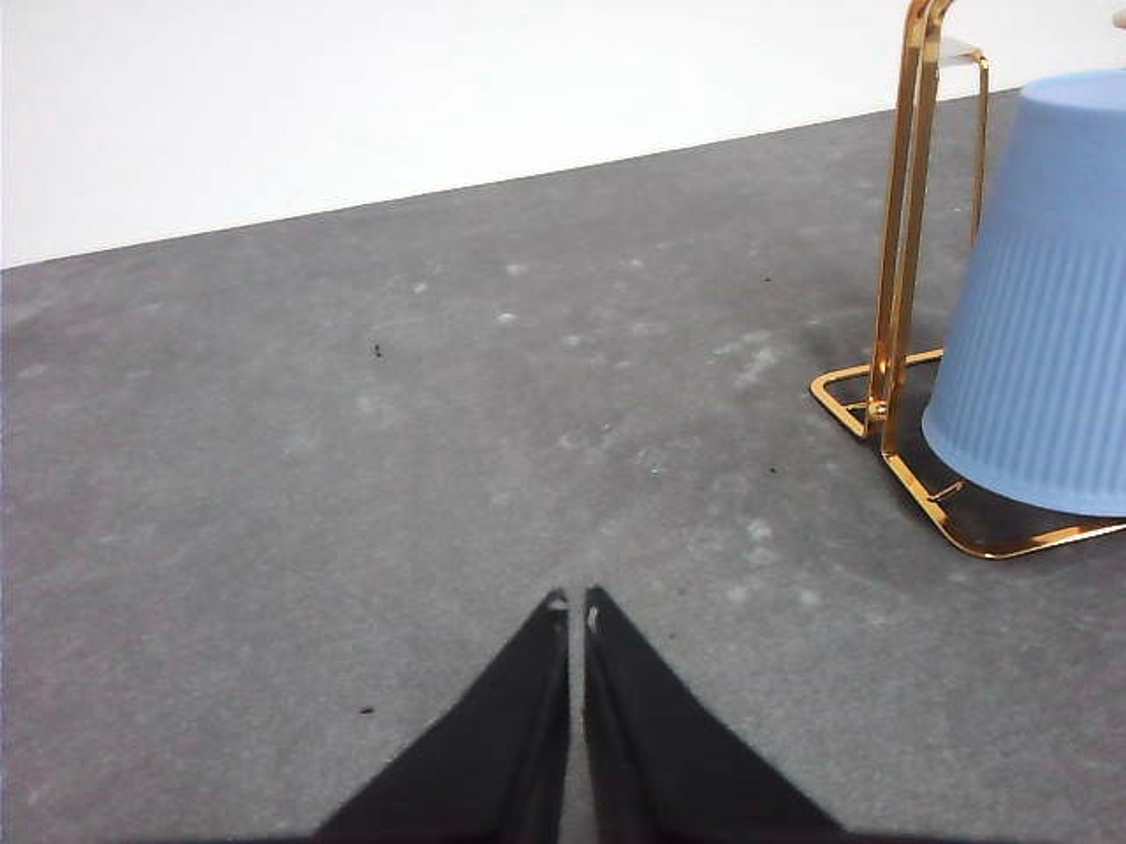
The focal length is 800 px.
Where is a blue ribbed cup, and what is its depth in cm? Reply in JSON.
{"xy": [1026, 412], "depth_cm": 23.1}
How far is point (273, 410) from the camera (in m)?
0.416
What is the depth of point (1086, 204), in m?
0.201
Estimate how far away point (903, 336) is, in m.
0.299
